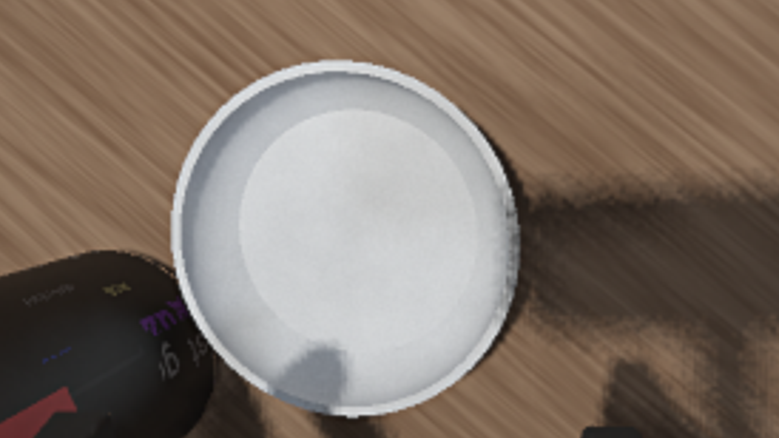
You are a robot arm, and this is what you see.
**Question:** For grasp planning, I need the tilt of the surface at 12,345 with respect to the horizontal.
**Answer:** 90 degrees

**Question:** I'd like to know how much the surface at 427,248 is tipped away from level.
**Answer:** 0 degrees

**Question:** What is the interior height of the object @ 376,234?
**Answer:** 1.6 centimeters

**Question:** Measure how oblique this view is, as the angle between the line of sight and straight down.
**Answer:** 15 degrees

